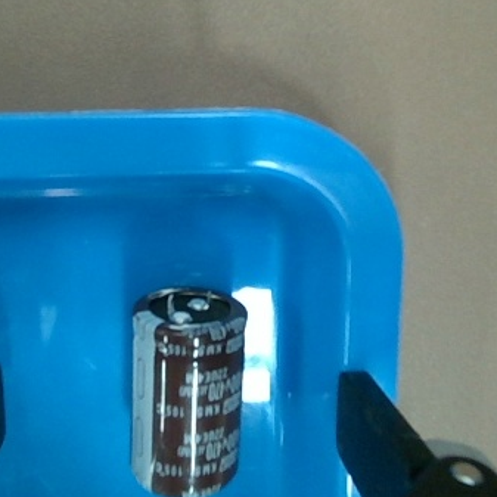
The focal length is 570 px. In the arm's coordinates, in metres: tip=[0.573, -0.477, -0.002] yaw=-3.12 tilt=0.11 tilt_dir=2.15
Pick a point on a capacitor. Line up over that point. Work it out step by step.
Capacitor: pixel (190, 393)
Going straight down, the gripper lands at: (172, 396)
Error right in the picture ≈ 0.005 m
Error up in the picture ≈ 0.017 m
Picture right, in the arm's axes = (cos(yaw), sin(yaw)) = (cos(-3.12), sin(-3.12)) = (-1.000, -0.022)
Picture up, in the arm's axes = (-sin(yaw), cos(yaw)) = (0.022, -1.000)
Move = error right × picture right + error up × picture up = 0.005 × (-1.000, -0.022) + 0.017 × (0.022, -1.000) = (-0.005, -0.017) m
Goal = tip + move = (0.573, -0.477) + (-0.005, -0.017) = (0.568, -0.494) m
Distance to move = √((-0.005)² + (-0.017)²) = 0.018 m
Lined up to begin with (within 0.02 m)? 0.018 < 0.02, so yes
